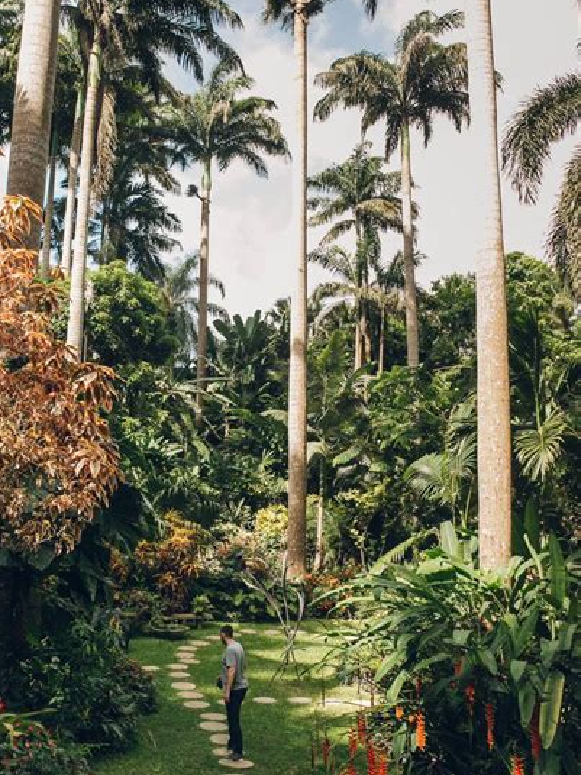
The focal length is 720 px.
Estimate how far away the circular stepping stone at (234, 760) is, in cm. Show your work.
Endpoints: (215, 752), (252, 766)
Real span ≈ 38.3 cm
Apparent span = √((252 − 215)² + (766 − 752)²) = 40 px
Distance = focal length × real span ÷ apparent span = 720 × 38.3 ÷ 40 = 689.4 cm
